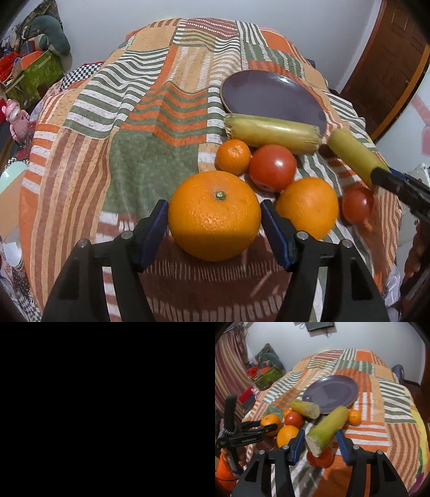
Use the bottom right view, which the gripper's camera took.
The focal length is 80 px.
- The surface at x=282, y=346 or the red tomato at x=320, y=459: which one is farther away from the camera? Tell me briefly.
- The surface at x=282, y=346 is further.
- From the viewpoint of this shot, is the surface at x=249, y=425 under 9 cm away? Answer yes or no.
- no
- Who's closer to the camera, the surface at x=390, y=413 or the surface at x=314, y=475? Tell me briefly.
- It looks like the surface at x=314, y=475 is nearer.
